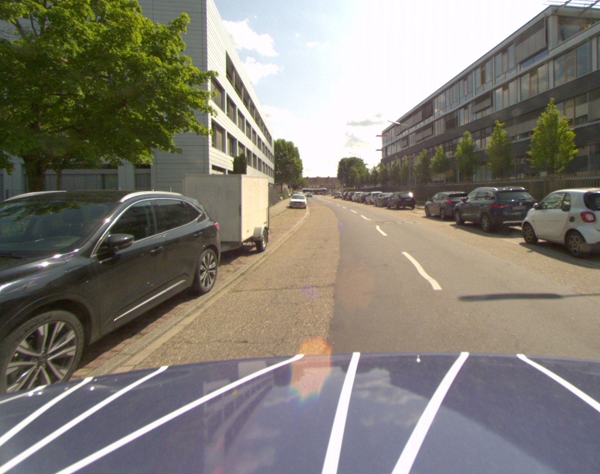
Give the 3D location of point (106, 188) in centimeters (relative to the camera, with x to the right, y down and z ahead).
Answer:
(-1211, -332, 2302)

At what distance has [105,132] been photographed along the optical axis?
1049 centimetres

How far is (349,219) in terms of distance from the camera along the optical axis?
59.2ft

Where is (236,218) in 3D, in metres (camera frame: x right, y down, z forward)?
(-1.36, -0.45, 7.67)

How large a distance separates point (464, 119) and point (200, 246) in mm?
40473

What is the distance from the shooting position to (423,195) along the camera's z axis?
29945 millimetres

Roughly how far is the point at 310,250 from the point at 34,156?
6.78 metres

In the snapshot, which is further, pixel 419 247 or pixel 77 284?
pixel 419 247

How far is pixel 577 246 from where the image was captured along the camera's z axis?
6070 millimetres

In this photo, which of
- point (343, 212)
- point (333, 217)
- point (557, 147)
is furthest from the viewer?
point (343, 212)

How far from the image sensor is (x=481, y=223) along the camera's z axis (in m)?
10.8

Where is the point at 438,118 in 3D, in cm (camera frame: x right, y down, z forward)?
(2056, -1738, 4268)

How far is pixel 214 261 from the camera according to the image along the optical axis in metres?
5.80

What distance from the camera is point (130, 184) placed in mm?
22499

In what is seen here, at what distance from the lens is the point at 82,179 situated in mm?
22781

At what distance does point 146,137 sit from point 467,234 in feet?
36.0

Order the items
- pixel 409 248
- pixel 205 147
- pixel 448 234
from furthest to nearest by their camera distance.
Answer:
pixel 205 147 → pixel 448 234 → pixel 409 248

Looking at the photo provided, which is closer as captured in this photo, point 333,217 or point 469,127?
point 333,217

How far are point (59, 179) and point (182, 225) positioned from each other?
49.9ft

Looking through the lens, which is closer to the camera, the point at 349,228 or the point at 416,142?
the point at 349,228

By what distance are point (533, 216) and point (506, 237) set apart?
7.76ft

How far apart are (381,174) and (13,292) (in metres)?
50.8

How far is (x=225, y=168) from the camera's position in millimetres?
26715
